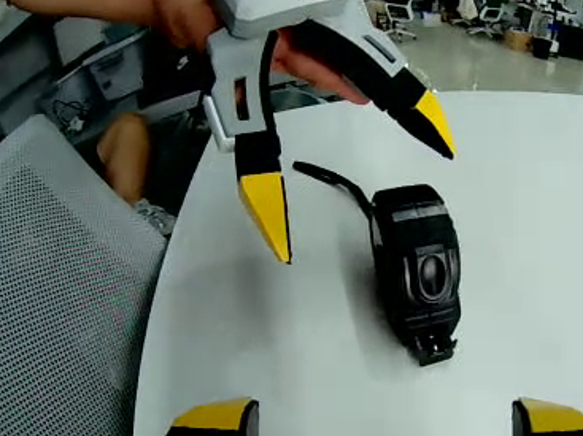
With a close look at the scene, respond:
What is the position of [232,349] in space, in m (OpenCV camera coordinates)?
(-0.045, 0.091, 0.226)

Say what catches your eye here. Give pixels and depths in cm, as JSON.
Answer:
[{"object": "tape measure", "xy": [418, 265], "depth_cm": 17.3}]

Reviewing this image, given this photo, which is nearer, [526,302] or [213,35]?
[213,35]

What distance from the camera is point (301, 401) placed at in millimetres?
185

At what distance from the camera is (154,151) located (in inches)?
38.17

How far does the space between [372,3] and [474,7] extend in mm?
1643

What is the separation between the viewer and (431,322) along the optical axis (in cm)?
17.9

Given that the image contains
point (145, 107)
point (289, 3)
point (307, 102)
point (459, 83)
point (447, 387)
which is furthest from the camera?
point (459, 83)

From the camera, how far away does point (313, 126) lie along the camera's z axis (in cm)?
47.0

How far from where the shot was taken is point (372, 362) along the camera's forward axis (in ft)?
0.638

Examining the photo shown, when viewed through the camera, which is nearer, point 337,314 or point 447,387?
point 447,387

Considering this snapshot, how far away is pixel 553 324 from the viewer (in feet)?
0.568

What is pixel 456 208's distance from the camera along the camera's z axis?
0.930 feet

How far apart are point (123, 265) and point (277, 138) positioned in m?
0.215

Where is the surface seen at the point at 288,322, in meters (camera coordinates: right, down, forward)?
(-0.004, 0.074, 0.233)

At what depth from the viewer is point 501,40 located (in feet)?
12.412

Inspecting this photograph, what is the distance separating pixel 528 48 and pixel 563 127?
14.654 feet

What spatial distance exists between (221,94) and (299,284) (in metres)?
0.152
